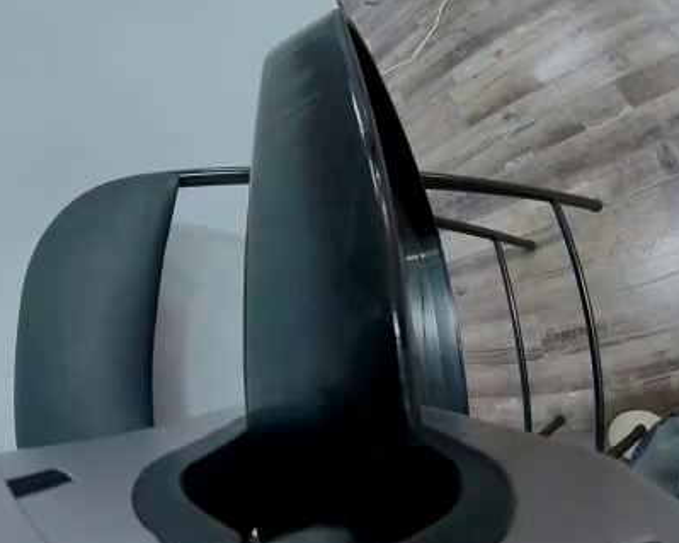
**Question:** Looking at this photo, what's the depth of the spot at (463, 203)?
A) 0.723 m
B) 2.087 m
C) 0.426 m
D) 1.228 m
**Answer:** A

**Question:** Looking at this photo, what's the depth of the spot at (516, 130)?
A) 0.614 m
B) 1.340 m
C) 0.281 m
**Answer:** A

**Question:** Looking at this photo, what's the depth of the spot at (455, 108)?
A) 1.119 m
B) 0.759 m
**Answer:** B

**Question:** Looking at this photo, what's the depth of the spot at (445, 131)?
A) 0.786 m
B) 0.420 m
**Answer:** A

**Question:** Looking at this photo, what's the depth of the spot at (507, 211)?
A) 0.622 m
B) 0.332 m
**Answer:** A

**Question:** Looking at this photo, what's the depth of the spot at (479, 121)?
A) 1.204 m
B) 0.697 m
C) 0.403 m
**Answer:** B

